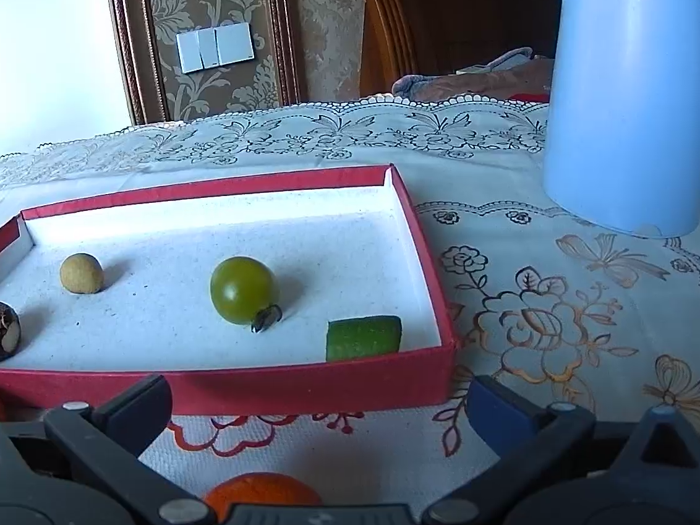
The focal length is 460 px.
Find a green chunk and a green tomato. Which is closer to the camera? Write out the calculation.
Green chunk: at (365, 337), depth: about 17.5 cm
Green tomato: at (241, 286), depth: about 21.9 cm
Depths: 17.5 < 21.9
Closer: green chunk
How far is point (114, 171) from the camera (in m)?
0.497
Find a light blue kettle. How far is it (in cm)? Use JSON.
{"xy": [636, 127], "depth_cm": 25.1}
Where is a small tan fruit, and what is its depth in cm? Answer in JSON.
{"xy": [80, 269], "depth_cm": 26.4}
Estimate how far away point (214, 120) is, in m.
0.625
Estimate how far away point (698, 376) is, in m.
0.160
